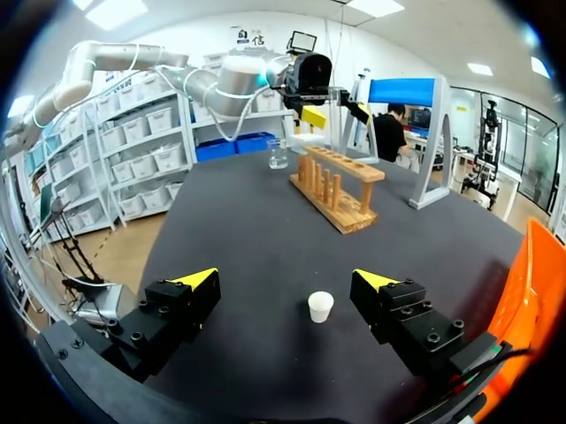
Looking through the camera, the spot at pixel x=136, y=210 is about 1.7 m away.
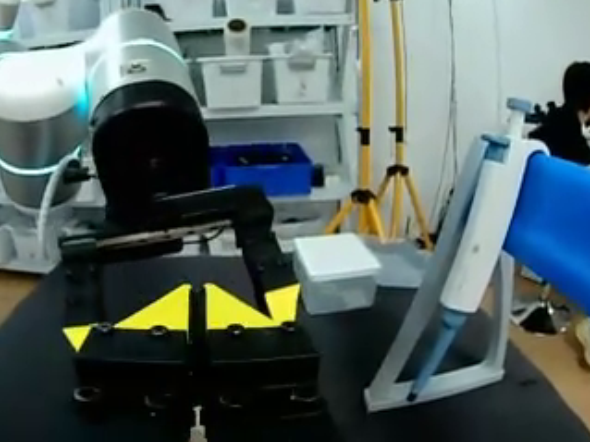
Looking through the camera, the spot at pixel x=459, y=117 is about 2.4 m away.
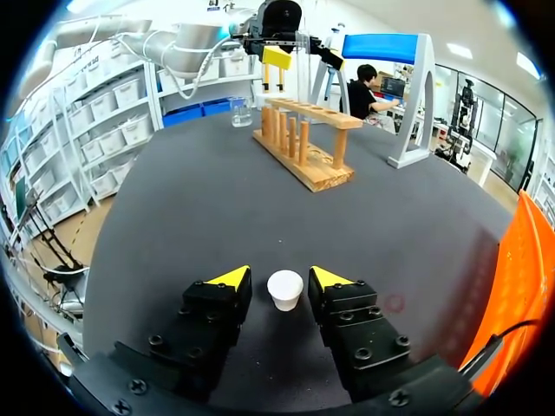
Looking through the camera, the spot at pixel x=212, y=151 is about 0.3 m away.
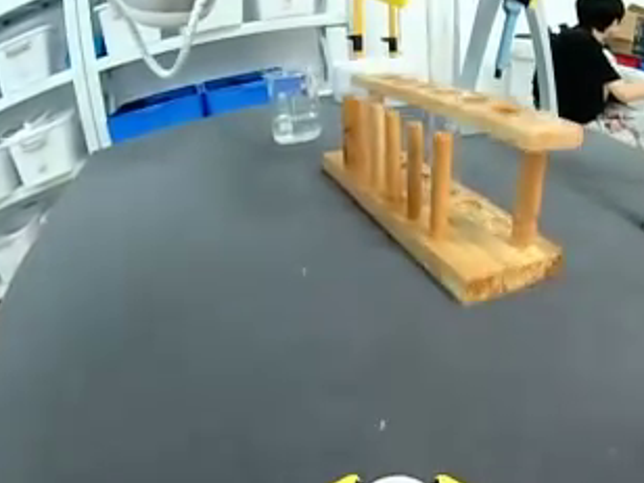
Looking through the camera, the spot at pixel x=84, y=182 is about 0.5 m away.
